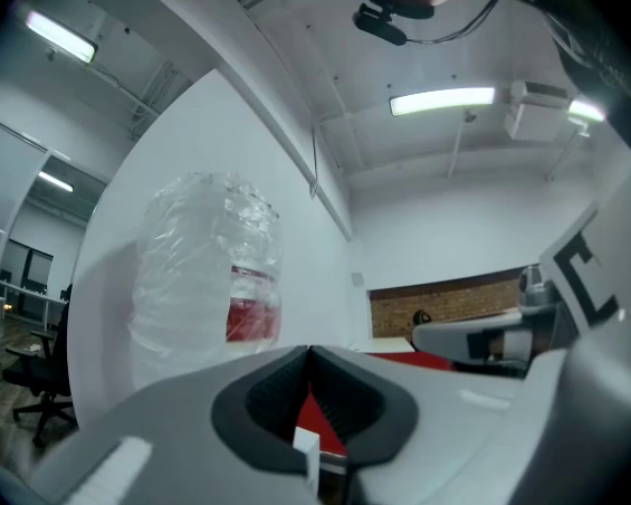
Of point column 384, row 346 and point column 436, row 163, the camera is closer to point column 384, row 346.
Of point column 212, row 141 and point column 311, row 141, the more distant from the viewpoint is point column 311, row 141.
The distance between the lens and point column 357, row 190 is 2.55 m.
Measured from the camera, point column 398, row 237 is 2.13 m away.
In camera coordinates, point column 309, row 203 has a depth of 1.19 m.
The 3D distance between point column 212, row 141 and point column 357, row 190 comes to 2.39 m.
